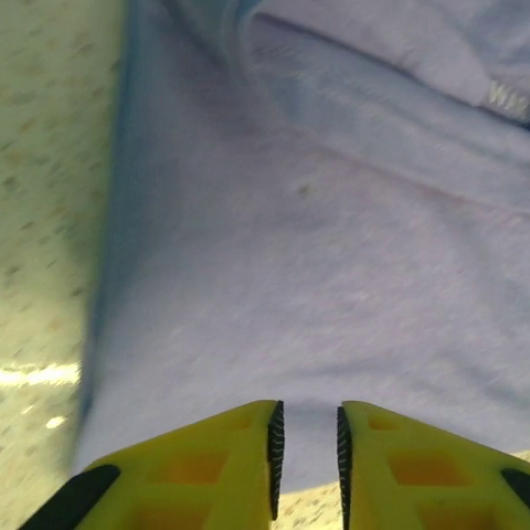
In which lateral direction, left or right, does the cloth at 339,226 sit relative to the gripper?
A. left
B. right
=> B. right
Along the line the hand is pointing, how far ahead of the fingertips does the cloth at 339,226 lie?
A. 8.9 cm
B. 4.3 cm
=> A. 8.9 cm
